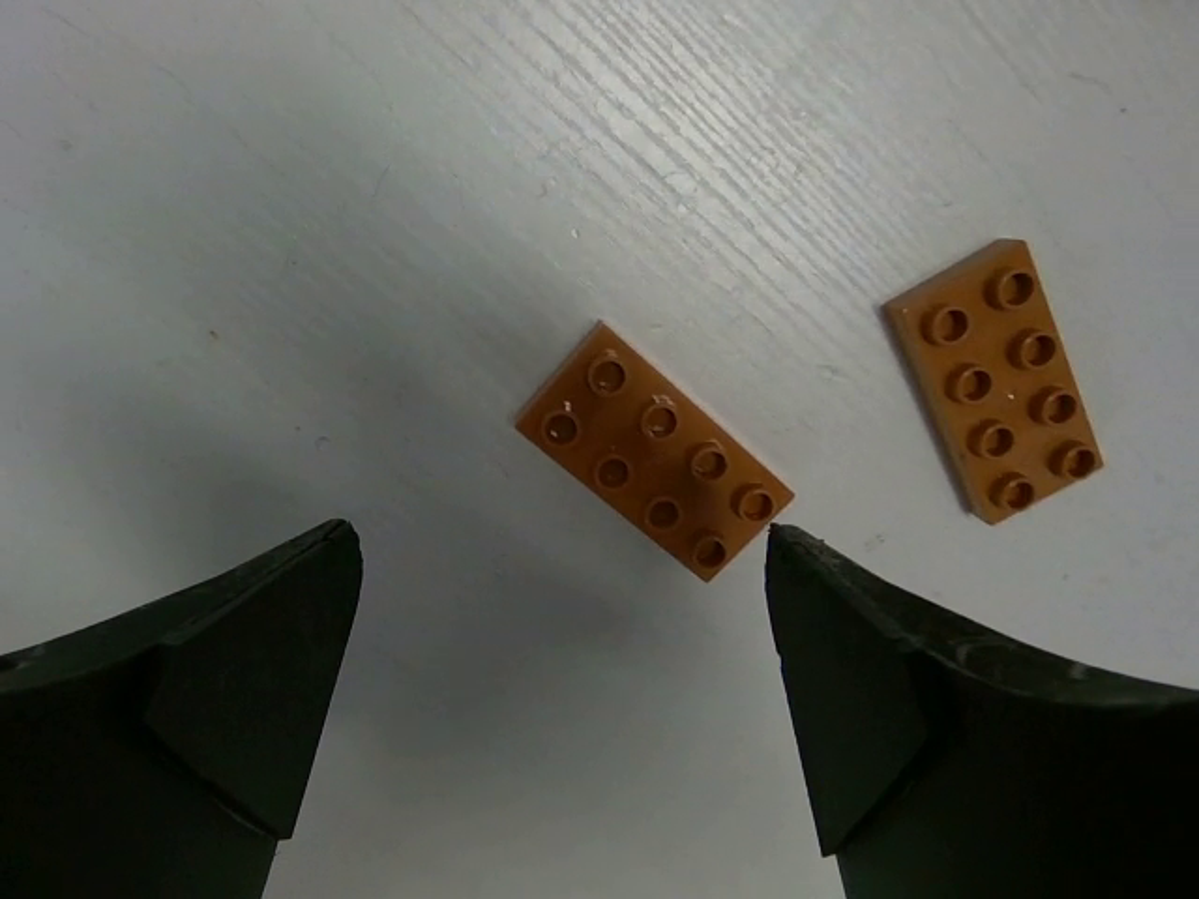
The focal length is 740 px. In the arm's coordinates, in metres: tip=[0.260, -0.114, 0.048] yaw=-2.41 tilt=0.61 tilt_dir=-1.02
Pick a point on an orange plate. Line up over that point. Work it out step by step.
Orange plate: at (609, 420)
Going straight down, the gripper lands at: (546, 481)
Offset right in the picture ≈ 0.015 m
Offset up in the picture ≈ 0.018 m
Picture right, in the arm's axes = (cos(yaw), sin(yaw)) = (cos(-2.41), sin(-2.41)) = (-0.744, -0.668)
Picture up, in the arm's axes = (-sin(yaw), cos(yaw)) = (0.668, -0.744)
Move = offset right × picture right + offset up × picture up = 0.015 × (-0.744, -0.668) + 0.018 × (0.668, -0.744) = (0.001, -0.023) m
Goal = tip + move = (0.260, -0.114) + (0.001, -0.023) = (0.261, -0.137) m
Distance to move = √(0.001² + (-0.023)²) = 0.023 m
Already lined up (within 0.02 m)? 0.023 ≥ 0.02, so no
